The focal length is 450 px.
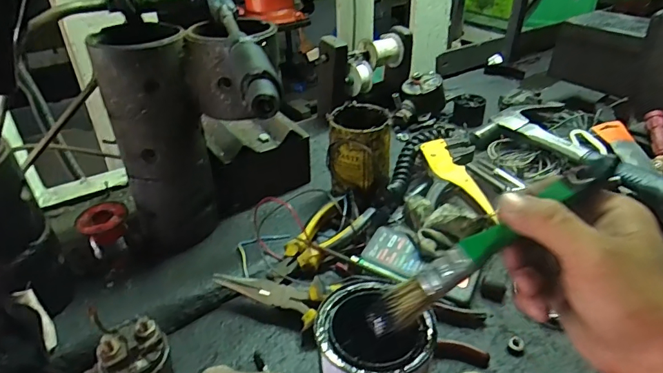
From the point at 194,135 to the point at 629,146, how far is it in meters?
0.57

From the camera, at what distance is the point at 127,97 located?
41.6 centimetres

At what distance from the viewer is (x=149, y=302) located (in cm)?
45.3

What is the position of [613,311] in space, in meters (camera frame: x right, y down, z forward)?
(0.146, 0.065, 0.231)

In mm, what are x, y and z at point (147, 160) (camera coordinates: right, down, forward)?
(-187, -26, 452)

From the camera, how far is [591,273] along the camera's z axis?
0.771 ft

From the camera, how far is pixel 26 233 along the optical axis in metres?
0.39

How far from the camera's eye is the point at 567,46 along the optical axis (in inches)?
30.09

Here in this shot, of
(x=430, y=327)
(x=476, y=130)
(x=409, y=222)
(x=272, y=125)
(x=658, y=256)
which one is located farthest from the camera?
(x=476, y=130)

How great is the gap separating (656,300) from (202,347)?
357mm

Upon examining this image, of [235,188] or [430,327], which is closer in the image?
[430,327]

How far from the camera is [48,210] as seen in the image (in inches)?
22.10

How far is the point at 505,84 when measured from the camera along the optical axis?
37.33 inches

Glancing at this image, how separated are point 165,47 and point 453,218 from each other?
1.079ft

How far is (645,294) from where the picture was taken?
226mm

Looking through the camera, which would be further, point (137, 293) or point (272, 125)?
point (272, 125)

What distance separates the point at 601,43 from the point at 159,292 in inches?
28.98

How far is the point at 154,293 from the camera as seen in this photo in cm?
46.3

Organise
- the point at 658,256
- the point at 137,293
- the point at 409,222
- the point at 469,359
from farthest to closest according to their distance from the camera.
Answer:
the point at 409,222 → the point at 137,293 → the point at 469,359 → the point at 658,256

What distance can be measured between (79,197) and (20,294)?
215 millimetres

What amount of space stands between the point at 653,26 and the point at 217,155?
0.63 m

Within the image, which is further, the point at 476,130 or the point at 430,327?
the point at 476,130

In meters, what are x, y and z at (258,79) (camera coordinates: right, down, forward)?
(-0.049, -0.072, 0.301)
